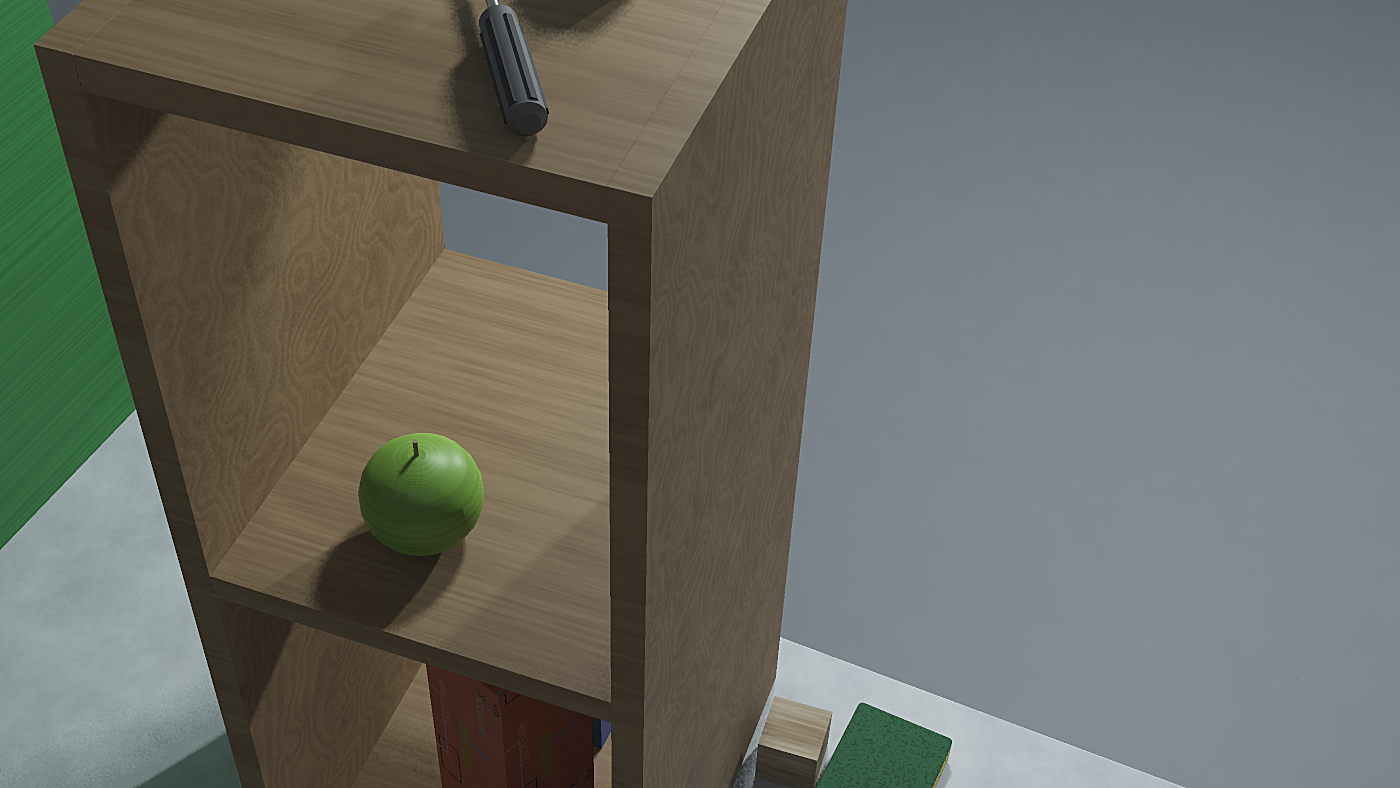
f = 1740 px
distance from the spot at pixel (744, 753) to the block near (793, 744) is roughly 1.9 inches
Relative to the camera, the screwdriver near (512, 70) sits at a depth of 25.2 inches.
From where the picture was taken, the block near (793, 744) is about 46.1 inches away.
